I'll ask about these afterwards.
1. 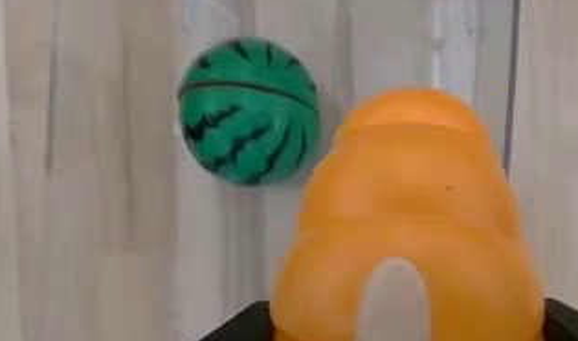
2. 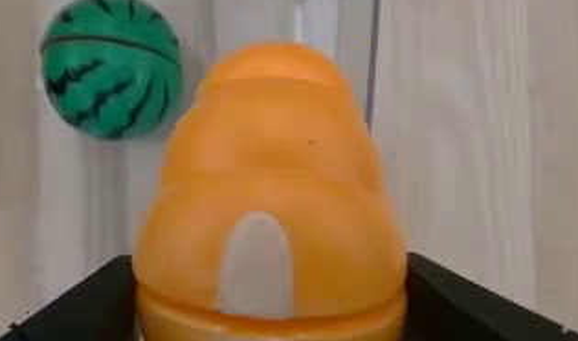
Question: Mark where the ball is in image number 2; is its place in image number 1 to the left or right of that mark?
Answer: right

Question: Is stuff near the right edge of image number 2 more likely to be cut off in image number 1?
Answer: yes

